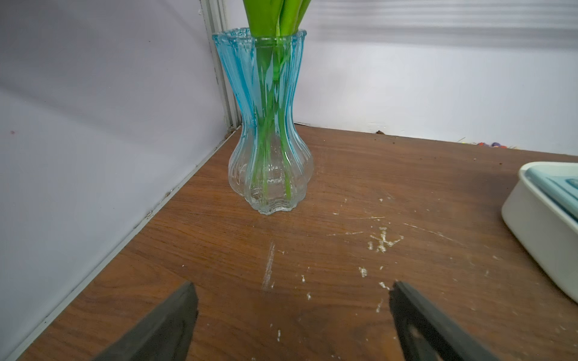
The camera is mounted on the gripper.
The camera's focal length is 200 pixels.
### How far away does pixel (382, 164) sit from the point where this was shot?
The camera is 37.0 cm from pixel (382, 164).

### quick q: pixel (100, 251) under 14 cm from the cam?
no

### How much deeper does pixel (460, 211) sit in the image than pixel (81, 149)?
3.9 cm, approximately.

### What distance separates the brown table at (406, 174) from the camera?
About 34.5 cm from the camera.

